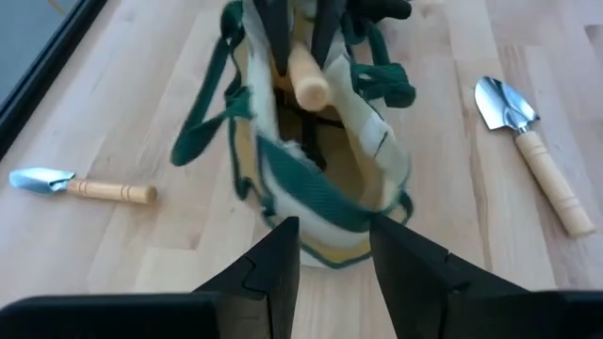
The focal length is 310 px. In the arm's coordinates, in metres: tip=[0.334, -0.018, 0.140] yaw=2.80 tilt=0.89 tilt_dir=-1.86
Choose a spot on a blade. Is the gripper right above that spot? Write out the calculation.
Blade: pixel (40, 180)
Spot straight below the gripper: (331, 295)
Gap right in the picture: about -0.287 m
Gap up in the picture: about 0.111 m
Picture right, in the arm's axes = (cos(yaw), sin(yaw)) = (cos(2.80), sin(2.80)) = (-0.942, 0.335)
Picture up, in the arm's axes = (-sin(yaw), cos(yaw)) = (-0.335, -0.942)
Move = gap right * picture right + gap up * picture up = -0.287 * (-0.942, 0.335) + 0.111 * (-0.335, -0.942) = (0.233, -0.201) m
New position = tip + move = (0.334, -0.018) + (0.233, -0.201) = (0.567, -0.219) m
Distance to move = sqrt(0.233^2 + (-0.201)^2) = 0.308 m
Lined up (within 0.02 m)? 0.308 >= 0.02, so no
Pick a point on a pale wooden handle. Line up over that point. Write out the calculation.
Pale wooden handle: pixel (578, 226)
Spot straight below the gripper: (331, 295)
Gap right in the picture: about 0.189 m
Gap up in the picture: about 0.042 m
Picture right, in the arm's axes = (cos(yaw), sin(yaw)) = (cos(2.80), sin(2.80)) = (-0.942, 0.335)
Picture up, in the arm's axes = (-sin(yaw), cos(yaw)) = (-0.335, -0.942)
Move = gap right * picture right + gap up * picture up = 0.189 * (-0.942, 0.335) + 0.042 * (-0.335, -0.942) = (-0.192, 0.024) m
New position = tip + move = (0.334, -0.018) + (-0.192, 0.024) = (0.142, 0.006) m
Distance to move = sqrt((-0.192)^2 + 0.024^2) = 0.193 m
Lined up before moving (within 0.02 m)? 0.193 >= 0.02, so no
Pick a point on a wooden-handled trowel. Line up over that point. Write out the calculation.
Wooden-handled trowel: pixel (505, 109)
Spot straight below the gripper: (331, 295)
Gap right in the picture: about 0.177 m
Gap up in the picture: about 0.164 m
Picture right, in the arm's axes = (cos(yaw), sin(yaw)) = (cos(2.80), sin(2.80)) = (-0.942, 0.335)
Picture up, in the arm's axes = (-sin(yaw), cos(yaw)) = (-0.335, -0.942)
Move = gap right * picture right + gap up * picture up = 0.177 * (-0.942, 0.335) + 0.164 * (-0.335, -0.942) = (-0.222, -0.095) m
New position = tip + move = (0.334, -0.018) + (-0.222, -0.095) = (0.112, -0.113) m
Distance to move = sqrt((-0.222)^2 + (-0.095)^2) = 0.241 m
Lined up before moving (within 0.02 m)? 0.241 >= 0.02, so no
